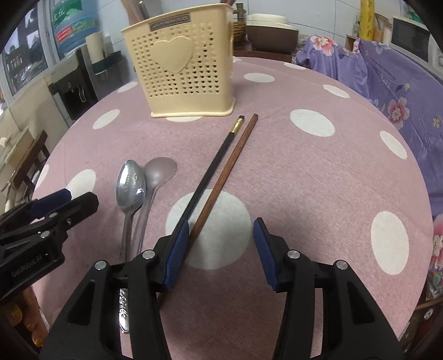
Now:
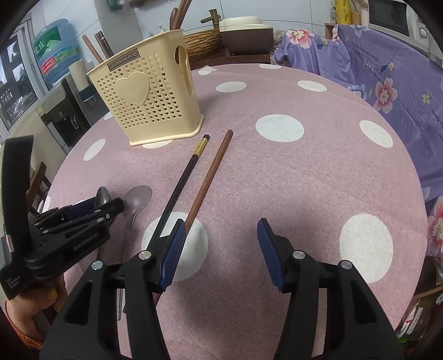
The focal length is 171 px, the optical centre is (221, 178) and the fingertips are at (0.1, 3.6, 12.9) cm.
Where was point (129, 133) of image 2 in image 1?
[153, 103]
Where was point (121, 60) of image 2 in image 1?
[167, 21]
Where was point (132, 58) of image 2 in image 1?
[181, 21]
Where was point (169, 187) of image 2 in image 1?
[201, 162]
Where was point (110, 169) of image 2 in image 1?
[126, 139]
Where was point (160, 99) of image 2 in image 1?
[200, 70]
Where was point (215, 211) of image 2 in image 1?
[257, 192]
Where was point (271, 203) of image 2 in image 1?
[313, 190]
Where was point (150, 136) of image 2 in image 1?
[177, 109]
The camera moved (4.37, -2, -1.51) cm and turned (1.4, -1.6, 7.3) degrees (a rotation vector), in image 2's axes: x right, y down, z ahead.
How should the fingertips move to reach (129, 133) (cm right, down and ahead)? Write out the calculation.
Match in image 1: (153, 103)
Lens distortion: too large to triangulate
Estimated depth ≈ 24.9 cm
Right of the camera ≈ -15.5 cm
Down from the camera ≈ -7.7 cm
Offset = (right, down, depth) − fingertips = (-15.5, -7.7, 24.9) − (0.1, 3.6, 12.9) = (-15.6, -11.3, 12.0) cm
Would the fingertips close on that exact spot? no
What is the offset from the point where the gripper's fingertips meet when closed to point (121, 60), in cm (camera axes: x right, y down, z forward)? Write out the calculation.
Match in image 1: (167, 21)
Lens distortion: too large to triangulate
Estimated depth ≈ 14.4 cm
Right of the camera ≈ -12.3 cm
Down from the camera ≈ -14.5 cm
Offset = (right, down, depth) − fingertips = (-12.3, -14.5, 14.4) − (0.1, 3.6, 12.9) = (-12.4, -18.1, 1.5) cm
Would the fingertips close on that exact spot? no
